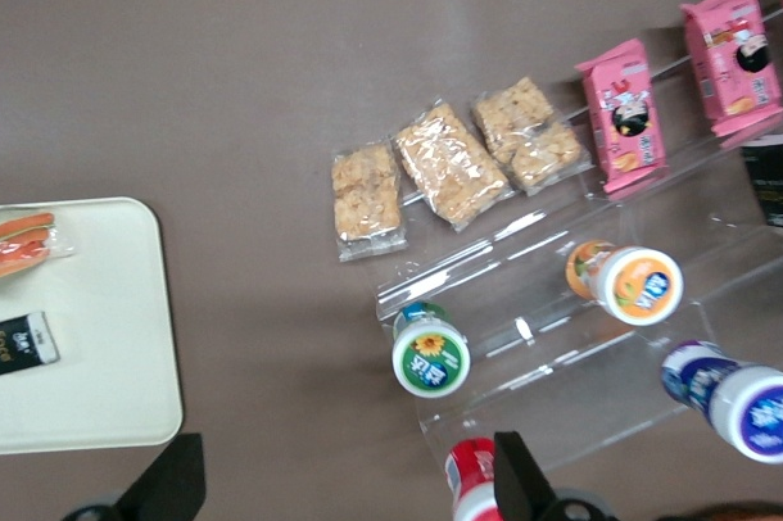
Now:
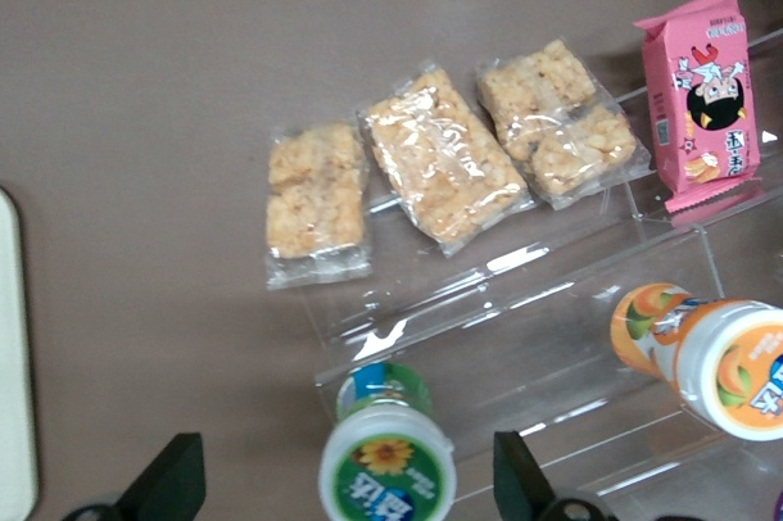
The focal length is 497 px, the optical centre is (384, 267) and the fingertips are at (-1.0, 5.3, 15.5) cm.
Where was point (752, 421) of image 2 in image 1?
[636, 314]
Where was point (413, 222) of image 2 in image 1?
[433, 210]
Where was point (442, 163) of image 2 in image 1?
[450, 169]
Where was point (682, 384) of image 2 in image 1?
[599, 296]
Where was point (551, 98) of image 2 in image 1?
[522, 119]
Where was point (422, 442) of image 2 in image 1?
[449, 336]
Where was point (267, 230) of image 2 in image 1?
[336, 222]
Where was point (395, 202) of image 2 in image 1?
[420, 197]
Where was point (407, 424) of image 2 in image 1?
[439, 327]
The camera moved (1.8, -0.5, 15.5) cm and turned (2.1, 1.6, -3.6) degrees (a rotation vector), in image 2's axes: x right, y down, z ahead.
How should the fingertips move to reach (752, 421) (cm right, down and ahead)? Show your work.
Same point in image 1: (636, 314)
Lens distortion: small
With the camera's turn undone = (636, 314) rotated by (-2.1, -1.6, 3.6) degrees = (616, 347)
Disparity in x = 616 − 752 = -136 px
Pixels from centre = 616 − 384 = 232 px
Depth = (focal length × move right − pixels from centre × move ahead) / disparity = (497 × 1.8 − 232 × 15.5) / (-136) = (894.6 − 3596) / (-136) = -2701.4 / (-136) = 19.9 cm
Right of the camera ≈ 15.0 cm
Down from the camera ≈ 6.3 cm
From the fingertips = (right, down, depth) − fingertips = (15.0, 6.3, 19.9) − (-1.0, 5.3, 15.5) = (16.0, 1.0, 4.4) cm
Would the fingertips close on that exact spot? no
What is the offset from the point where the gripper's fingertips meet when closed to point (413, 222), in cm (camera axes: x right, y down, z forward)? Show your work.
Same point in image 1: (433, 210)
Lens distortion: small
With the camera's turn undone = (433, 210) rotated by (-2.1, -1.6, 3.6) degrees = (422, 231)
Disparity in x = 422 − 413 = 9 px, too small to triangulate
Depth ≈ 32.2 cm
Right of the camera = (x − centre x) × depth / focal length = (413 − 384) × 32.2 / 497 = 1.9 cm
Down from the camera = (y − centre y) × depth / focal length = (222 − 267) × 32.2 / 497 = -2.9 cm
From the fingertips = (right, down, depth) − fingertips = (1.9, -2.9, 32.2) − (-1.0, 5.3, 15.5) = (2.9, -8.2, 16.7) cm
Would the fingertips close on that exact spot? no
